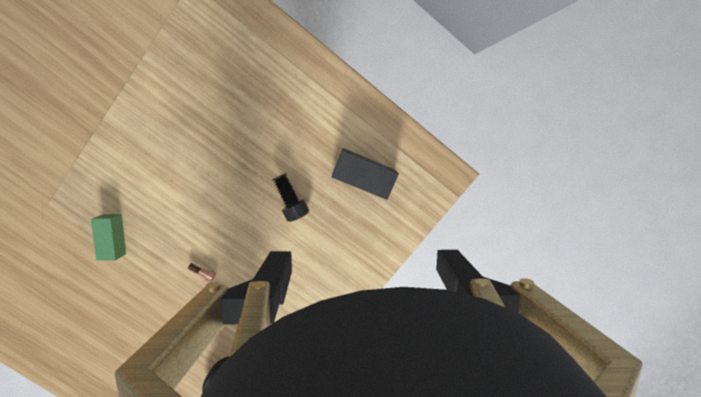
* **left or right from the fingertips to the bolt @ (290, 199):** left
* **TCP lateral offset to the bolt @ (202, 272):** left 187 millimetres
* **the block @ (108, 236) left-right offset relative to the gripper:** left 292 millimetres
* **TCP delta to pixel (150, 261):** left 258 millimetres, then down 145 millimetres, then forward 315 millimetres
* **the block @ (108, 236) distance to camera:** 468 millimetres
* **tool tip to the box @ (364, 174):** 282 millimetres
